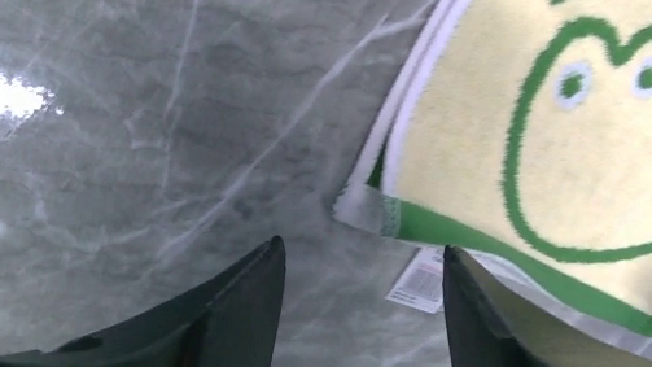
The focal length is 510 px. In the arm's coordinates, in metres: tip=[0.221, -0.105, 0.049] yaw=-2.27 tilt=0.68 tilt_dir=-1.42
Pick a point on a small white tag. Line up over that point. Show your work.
Small white tag: pixel (418, 288)
Where the gripper would land: (311, 201)
Error right in the image: about 0.047 m
Error up in the image: about -0.051 m
Image right, in the arm's axes = (cos(yaw), sin(yaw)) = (cos(-2.27), sin(-2.27)) = (-0.644, -0.765)
Image up, in the arm's axes = (-sin(yaw), cos(yaw)) = (0.765, -0.644)
Move = error right * image right + error up * image up = 0.047 * (-0.644, -0.765) + (-0.051) * (0.765, -0.644) = (-0.069, -0.003) m
Goal = tip + move = (0.221, -0.105) + (-0.069, -0.003) = (0.152, -0.108) m
Distance to move = sqrt((-0.069)^2 + (-0.003)^2) = 0.069 m
Lined up already (within 0.02 m)? 0.069 >= 0.02, so no
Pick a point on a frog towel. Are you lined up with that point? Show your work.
Frog towel: pixel (590, 116)
Where the gripper would land: (311, 201)
Error right in the image: about 0.126 m
Error up in the image: about 0.021 m
Image right, in the arm's axes = (cos(yaw), sin(yaw)) = (cos(-2.27), sin(-2.27)) = (-0.644, -0.765)
Image up, in the arm's axes = (-sin(yaw), cos(yaw)) = (0.765, -0.644)
Move = error right * image right + error up * image up = 0.126 * (-0.644, -0.765) + 0.021 * (0.765, -0.644) = (-0.065, -0.110) m
Goal = tip + move = (0.221, -0.105) + (-0.065, -0.110) = (0.156, -0.215) m
Distance to move = sqrt((-0.065)^2 + (-0.110)^2) = 0.128 m
Lined up (within 0.02 m)? 0.128 >= 0.02, so no
